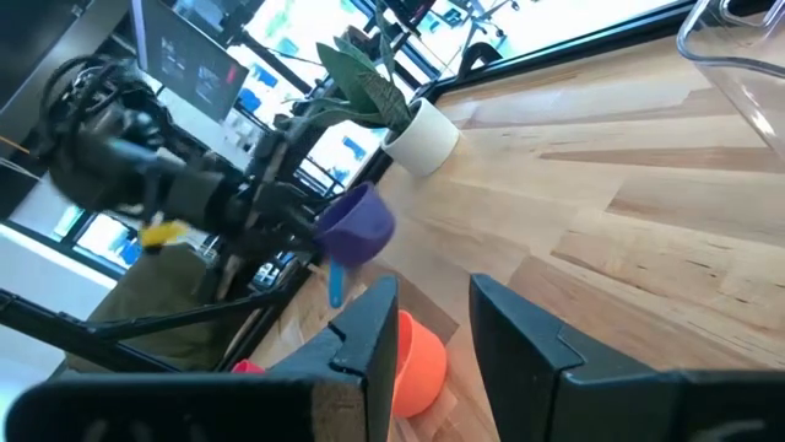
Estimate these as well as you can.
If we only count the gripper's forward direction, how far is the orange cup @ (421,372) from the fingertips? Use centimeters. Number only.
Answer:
14.5
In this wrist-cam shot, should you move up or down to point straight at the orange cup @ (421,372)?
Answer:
down
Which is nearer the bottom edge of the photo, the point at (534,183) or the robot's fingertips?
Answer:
the robot's fingertips
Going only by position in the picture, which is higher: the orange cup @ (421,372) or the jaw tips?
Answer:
the jaw tips
